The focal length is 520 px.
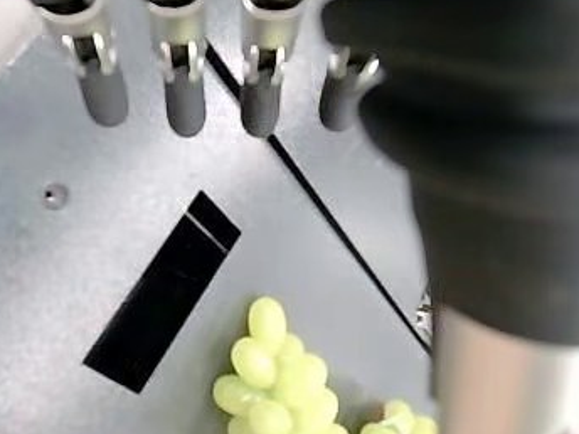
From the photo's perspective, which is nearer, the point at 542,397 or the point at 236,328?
the point at 542,397

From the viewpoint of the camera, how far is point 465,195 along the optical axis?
60 mm

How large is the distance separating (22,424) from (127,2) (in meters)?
0.17

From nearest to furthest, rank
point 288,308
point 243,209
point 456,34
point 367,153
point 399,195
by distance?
point 456,34 → point 243,209 → point 288,308 → point 367,153 → point 399,195

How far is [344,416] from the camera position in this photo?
1.101 feet

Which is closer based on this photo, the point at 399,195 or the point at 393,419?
the point at 393,419

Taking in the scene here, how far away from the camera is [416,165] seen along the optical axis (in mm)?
63

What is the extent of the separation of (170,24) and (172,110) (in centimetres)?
3.9

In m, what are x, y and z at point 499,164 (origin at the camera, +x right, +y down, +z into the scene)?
(0.021, -0.005, 0.056)

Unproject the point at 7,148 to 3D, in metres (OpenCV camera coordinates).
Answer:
(-0.096, -0.023, 0.177)

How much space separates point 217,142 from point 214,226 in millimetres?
39

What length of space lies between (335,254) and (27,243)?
0.18m

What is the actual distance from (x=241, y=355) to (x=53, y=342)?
3.47 inches

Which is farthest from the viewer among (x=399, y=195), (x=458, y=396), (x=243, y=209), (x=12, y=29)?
(x=399, y=195)

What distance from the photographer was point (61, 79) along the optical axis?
19.0 cm

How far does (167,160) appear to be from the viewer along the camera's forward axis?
0.23m

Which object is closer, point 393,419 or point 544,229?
point 544,229

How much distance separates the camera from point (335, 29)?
70 mm

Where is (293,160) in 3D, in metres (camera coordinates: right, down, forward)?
(0.002, -0.029, 0.283)

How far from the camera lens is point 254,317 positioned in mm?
262

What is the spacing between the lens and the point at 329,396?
25.5cm

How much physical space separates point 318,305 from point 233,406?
0.09m

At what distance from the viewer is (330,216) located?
313 mm
